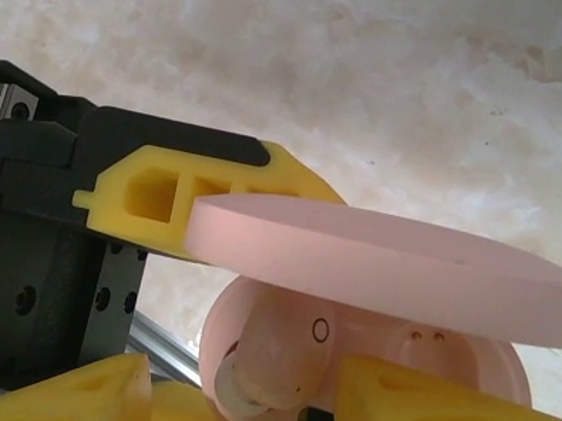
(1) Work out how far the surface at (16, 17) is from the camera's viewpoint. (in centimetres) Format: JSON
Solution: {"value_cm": 49.5}
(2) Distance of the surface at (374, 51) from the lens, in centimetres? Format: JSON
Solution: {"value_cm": 38.4}
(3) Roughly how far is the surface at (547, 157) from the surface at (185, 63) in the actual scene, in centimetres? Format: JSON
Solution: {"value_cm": 26.4}
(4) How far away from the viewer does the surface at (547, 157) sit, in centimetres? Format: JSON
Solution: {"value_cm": 34.6}
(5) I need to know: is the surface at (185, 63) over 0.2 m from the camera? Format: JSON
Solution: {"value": true}
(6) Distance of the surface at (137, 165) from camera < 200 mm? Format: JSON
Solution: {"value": true}
